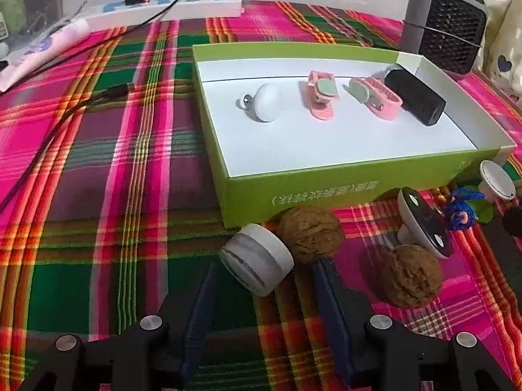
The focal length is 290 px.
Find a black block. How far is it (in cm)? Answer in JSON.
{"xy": [415, 96], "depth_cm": 22.3}
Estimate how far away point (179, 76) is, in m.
0.23
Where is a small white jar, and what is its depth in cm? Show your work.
Location: (258, 258)
Edge pixels: (233, 235), (280, 281)
Span in pixels = sqrt((280 - 233)^2 + (281 - 235)^2) = 66 px
Real span ≈ 2.6 cm
Distance = focal length * real span / span in pixels = 290 * 2.6 / 66 = 11.4 cm
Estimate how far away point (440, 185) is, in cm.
17.5
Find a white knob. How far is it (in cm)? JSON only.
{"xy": [267, 102], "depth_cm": 18.8}
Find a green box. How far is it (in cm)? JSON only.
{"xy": [341, 187], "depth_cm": 13.9}
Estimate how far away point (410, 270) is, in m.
0.11
